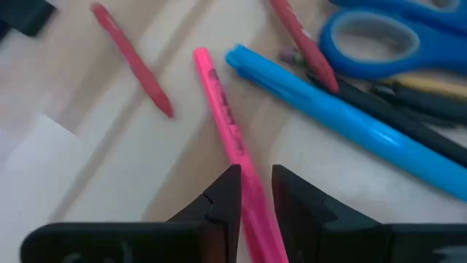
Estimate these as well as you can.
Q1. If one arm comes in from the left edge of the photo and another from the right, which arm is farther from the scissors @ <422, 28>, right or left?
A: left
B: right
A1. A

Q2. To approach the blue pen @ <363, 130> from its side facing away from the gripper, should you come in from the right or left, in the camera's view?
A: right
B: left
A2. A

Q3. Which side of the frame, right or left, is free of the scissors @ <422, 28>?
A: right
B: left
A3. B

